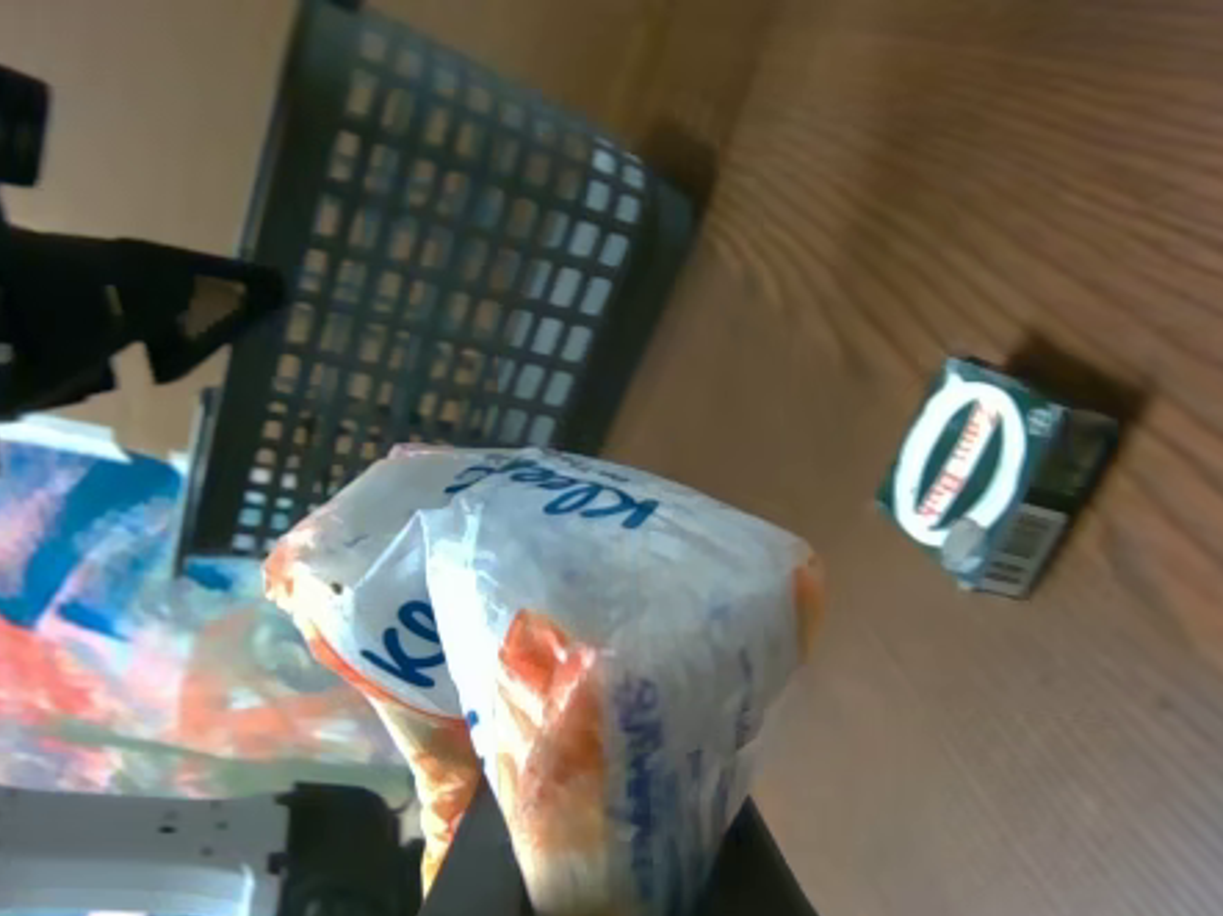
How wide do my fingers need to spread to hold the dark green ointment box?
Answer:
Roughly 2.5 inches.
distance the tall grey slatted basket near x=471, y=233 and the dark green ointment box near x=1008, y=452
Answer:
Roughly 15.5 inches.
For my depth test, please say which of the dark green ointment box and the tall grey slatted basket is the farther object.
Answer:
The tall grey slatted basket.
